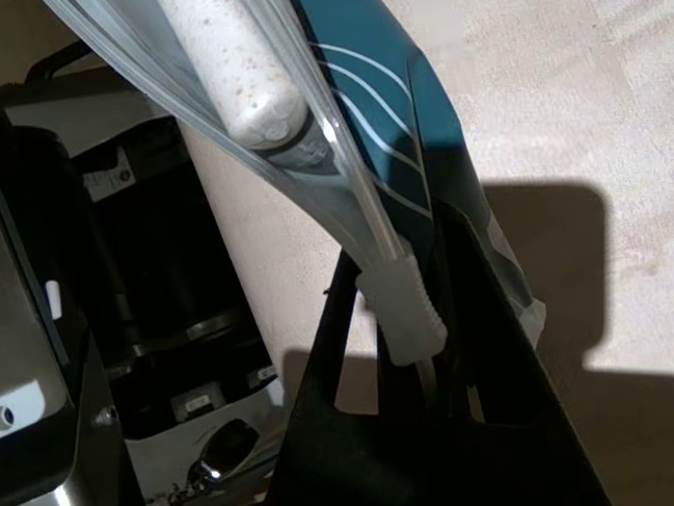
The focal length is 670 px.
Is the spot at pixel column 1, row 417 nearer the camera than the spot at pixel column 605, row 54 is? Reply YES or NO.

NO.

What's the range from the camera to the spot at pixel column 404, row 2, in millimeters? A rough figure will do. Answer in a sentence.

From the lens, the spot at pixel column 404, row 2 is about 190 mm away.

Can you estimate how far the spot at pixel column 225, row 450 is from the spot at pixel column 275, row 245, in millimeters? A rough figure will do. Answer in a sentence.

As the crow flies, the spot at pixel column 275, row 245 to the spot at pixel column 225, row 450 is 283 mm.

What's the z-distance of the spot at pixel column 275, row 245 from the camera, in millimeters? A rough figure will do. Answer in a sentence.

The camera is separated from the spot at pixel column 275, row 245 by 199 mm.

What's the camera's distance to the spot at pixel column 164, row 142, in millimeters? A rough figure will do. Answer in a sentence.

The spot at pixel column 164, row 142 appears at a camera distance of 762 mm.

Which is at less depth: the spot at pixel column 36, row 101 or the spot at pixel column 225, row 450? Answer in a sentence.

Depth-wise, of the spot at pixel column 36, row 101 and the spot at pixel column 225, row 450, the nearer is the spot at pixel column 225, row 450.

